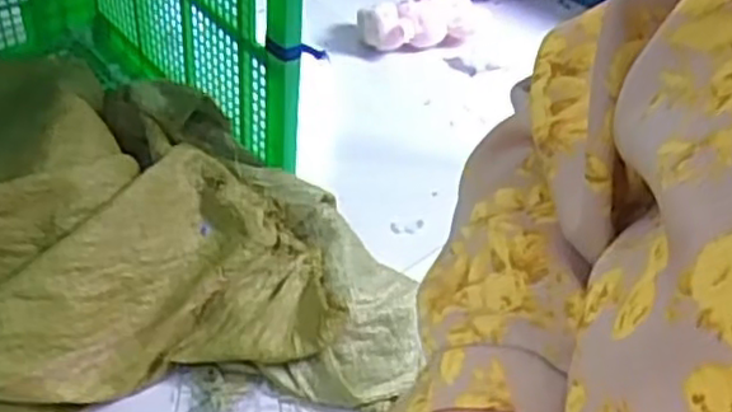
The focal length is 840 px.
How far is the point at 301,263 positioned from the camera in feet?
3.452

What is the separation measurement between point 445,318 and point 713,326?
0.123 m

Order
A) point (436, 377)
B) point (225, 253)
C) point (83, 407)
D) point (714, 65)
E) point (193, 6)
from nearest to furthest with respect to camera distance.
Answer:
point (714, 65) < point (436, 377) < point (83, 407) < point (225, 253) < point (193, 6)

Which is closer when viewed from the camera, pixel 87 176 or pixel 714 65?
pixel 714 65

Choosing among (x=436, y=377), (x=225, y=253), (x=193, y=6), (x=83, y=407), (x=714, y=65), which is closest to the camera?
(x=714, y=65)

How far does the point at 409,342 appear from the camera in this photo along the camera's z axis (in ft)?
3.343

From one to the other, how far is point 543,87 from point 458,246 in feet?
0.258

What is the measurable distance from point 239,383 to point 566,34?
72.6cm

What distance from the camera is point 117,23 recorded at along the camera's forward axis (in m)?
1.384

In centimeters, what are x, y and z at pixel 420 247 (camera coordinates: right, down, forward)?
(7.6, 5.7, 118.6)

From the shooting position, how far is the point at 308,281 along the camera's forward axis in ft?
3.376

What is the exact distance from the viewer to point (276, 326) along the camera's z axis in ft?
3.269

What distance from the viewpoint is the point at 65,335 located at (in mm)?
922

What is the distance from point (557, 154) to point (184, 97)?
93.3 centimetres

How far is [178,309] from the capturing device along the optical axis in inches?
39.01

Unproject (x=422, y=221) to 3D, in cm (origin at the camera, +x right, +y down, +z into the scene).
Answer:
(8.1, 2.2, 120.5)

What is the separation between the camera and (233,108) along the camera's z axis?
45.76 inches

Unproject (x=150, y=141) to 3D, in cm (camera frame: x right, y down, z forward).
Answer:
(-29.0, -8.7, 112.7)

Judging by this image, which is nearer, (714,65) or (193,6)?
(714,65)

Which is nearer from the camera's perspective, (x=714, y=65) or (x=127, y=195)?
(x=714, y=65)

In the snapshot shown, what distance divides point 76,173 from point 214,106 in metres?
0.257

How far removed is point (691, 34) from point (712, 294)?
0.263ft

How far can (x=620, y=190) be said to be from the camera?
31.3cm
